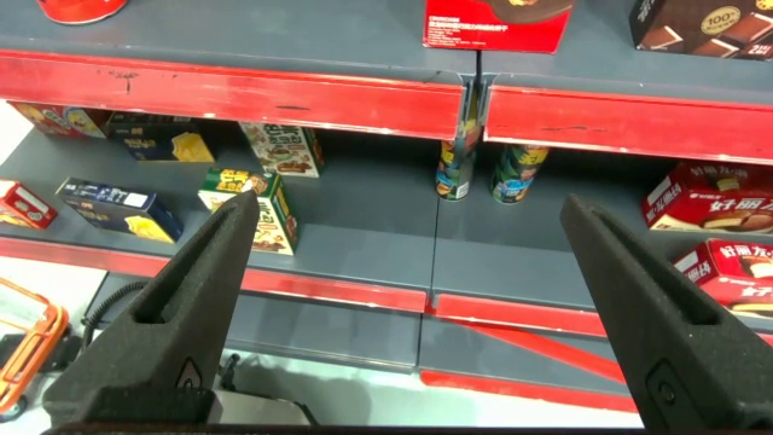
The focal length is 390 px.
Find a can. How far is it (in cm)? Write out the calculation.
Position in the image: (522, 158)
Endpoints: (498, 162), (532, 180)
Apparent span = sqrt((532 - 498)^2 + (180 - 162)^2) = 38 px
True span ≈ 6.1 cm
Depth = focal length * true span / apparent span = 390 * 6.1 / 38 = 62.6 cm
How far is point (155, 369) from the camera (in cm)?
6.9
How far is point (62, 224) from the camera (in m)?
0.672
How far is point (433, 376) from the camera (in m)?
0.903
